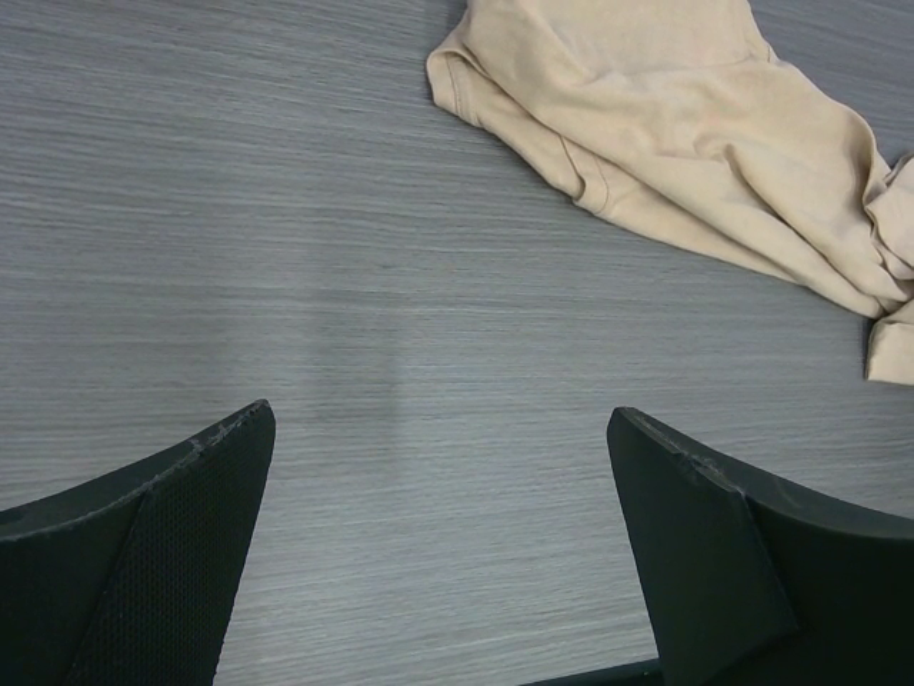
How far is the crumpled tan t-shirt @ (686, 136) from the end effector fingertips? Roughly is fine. about 31 centimeters
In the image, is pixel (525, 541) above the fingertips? no
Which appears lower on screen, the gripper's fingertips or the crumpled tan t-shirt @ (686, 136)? the gripper's fingertips
